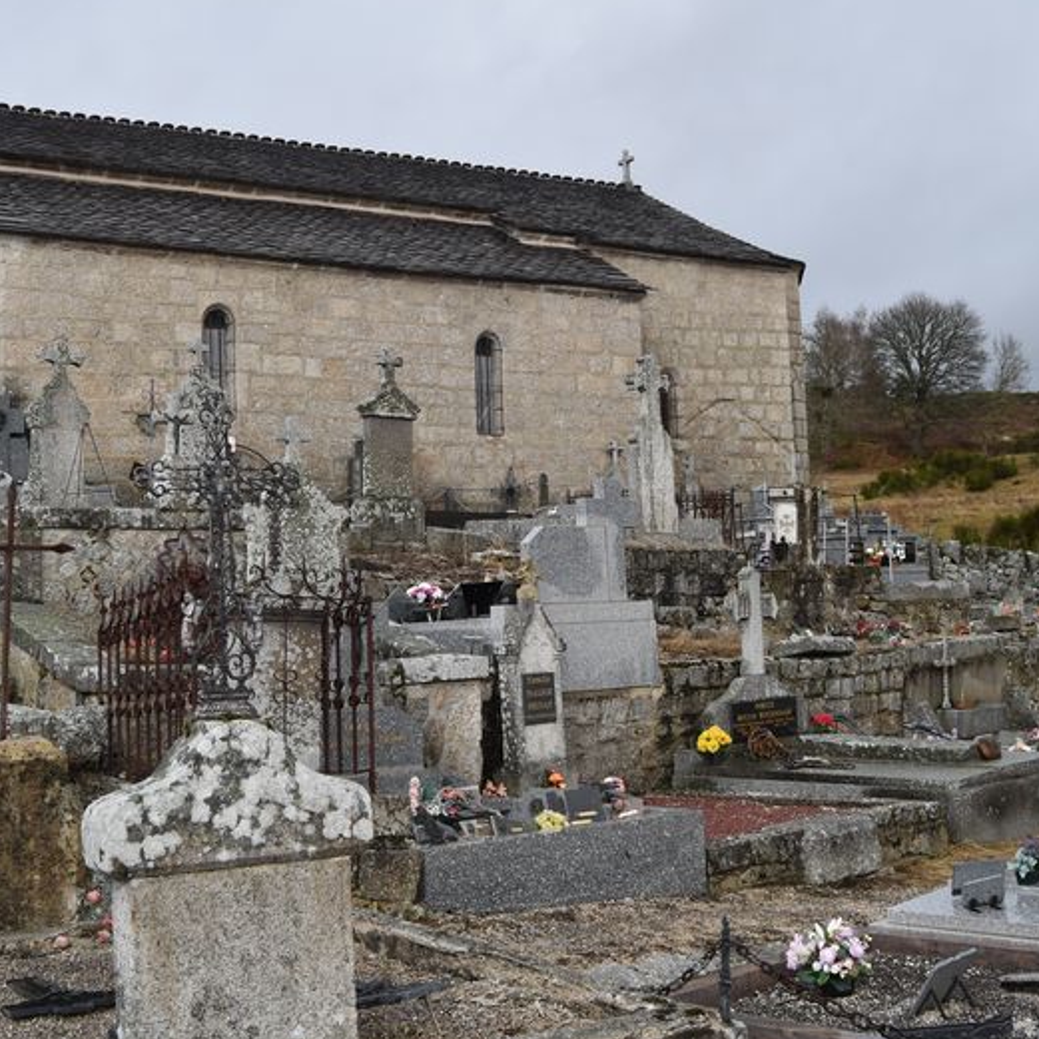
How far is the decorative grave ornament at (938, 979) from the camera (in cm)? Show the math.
Edge pixels: (906, 1016), (977, 949)
Physical span ≈ 40.1 cm
Apparent span = sqrt((977 - 906)^2 + (1016 - 949)^2) = 98 px
Focal length ≈ 1490 px
Distance = focal length * physical span / apparent span = 1490 * 40.1 / 98 = 609.7 cm
